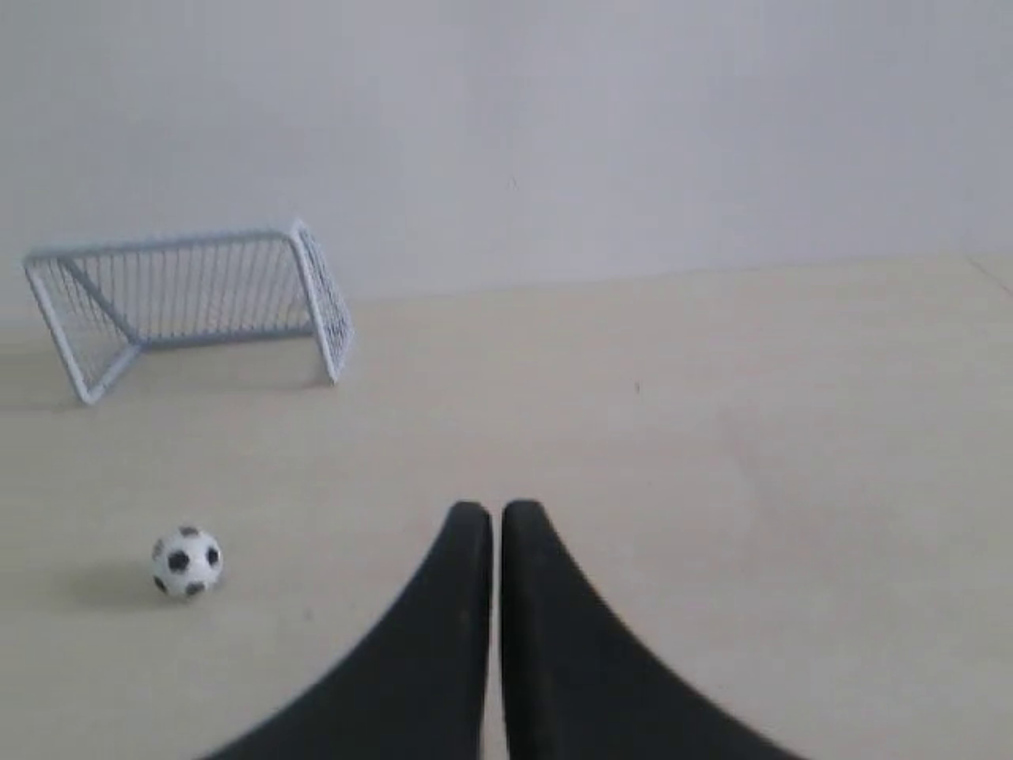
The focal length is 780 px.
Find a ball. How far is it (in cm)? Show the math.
Position in the image: (184, 554)
Edges: (187, 526), (187, 597)
Size in the image = 597 − 526 = 71 px
Actual size ≈ 3.7 cm
Depth = focal length × actual size / size in the image = 780 × 3.7 / 71 = 40.6 cm
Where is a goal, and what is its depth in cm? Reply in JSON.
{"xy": [117, 301], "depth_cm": 66.7}
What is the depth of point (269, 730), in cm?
6.2
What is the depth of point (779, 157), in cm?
64.2
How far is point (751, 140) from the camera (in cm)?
63.5
